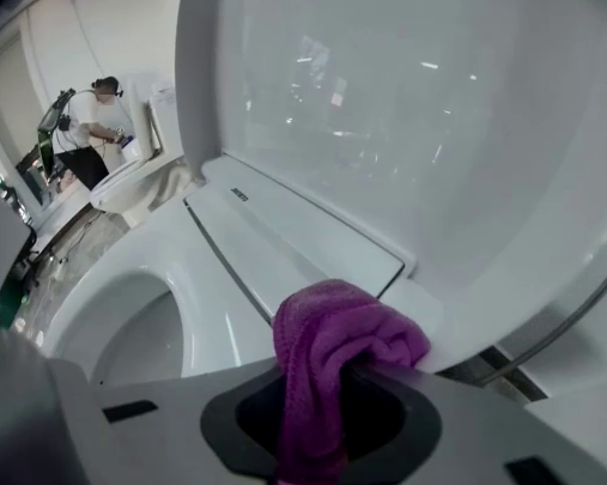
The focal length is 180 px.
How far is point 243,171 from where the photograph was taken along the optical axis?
0.232m

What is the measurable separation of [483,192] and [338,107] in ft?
0.342

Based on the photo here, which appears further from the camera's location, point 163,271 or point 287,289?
point 163,271

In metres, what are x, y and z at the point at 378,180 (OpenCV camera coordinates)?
(0.048, -0.042, 0.111)

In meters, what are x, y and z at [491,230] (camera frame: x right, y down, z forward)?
(0.098, -0.010, 0.068)

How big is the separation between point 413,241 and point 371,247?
0.032 m

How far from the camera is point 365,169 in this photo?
116mm

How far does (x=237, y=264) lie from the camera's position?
0.181m

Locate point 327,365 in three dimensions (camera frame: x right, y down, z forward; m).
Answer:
(0.011, 0.060, 0.076)

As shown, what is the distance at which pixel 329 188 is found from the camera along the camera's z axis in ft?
0.486

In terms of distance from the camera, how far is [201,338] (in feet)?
0.468

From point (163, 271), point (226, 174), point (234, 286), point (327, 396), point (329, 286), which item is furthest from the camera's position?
point (226, 174)

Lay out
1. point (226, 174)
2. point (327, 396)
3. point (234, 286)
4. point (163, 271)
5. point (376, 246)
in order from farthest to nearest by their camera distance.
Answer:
point (226, 174)
point (163, 271)
point (234, 286)
point (376, 246)
point (327, 396)

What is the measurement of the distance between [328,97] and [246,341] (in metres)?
0.196

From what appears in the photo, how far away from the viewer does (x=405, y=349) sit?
0.291 ft

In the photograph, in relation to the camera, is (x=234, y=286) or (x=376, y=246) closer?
(x=376, y=246)

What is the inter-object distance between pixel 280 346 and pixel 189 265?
0.167m

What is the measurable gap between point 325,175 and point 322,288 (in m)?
0.092

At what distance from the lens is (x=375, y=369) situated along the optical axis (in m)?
0.072

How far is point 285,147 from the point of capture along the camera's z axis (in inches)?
6.73

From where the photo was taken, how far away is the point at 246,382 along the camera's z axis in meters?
0.063

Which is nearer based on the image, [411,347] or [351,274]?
[411,347]

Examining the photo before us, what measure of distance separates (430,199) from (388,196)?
27 mm
